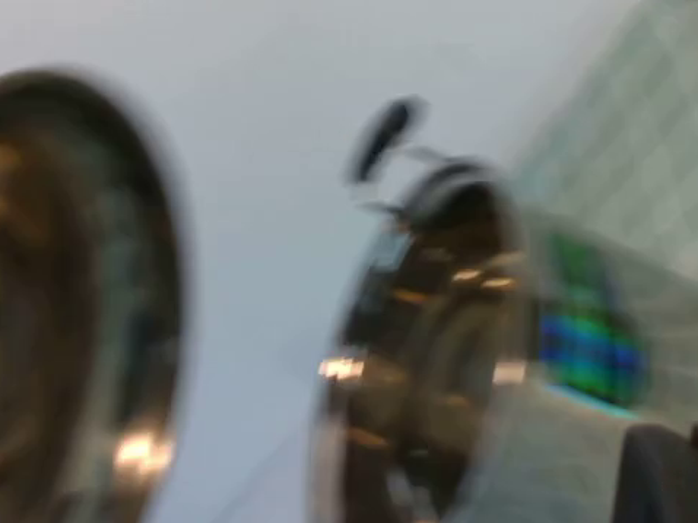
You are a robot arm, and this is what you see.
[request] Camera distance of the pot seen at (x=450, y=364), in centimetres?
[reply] roughly 54.4 cm
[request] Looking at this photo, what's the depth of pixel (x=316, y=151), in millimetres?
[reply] roughly 697 mm
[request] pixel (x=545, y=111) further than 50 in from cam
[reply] no
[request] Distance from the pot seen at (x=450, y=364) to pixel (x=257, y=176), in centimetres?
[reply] roughly 25.5 cm
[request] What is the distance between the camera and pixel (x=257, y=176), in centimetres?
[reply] roughly 71.4 cm
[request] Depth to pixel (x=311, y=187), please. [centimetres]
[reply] roughly 72.3 cm
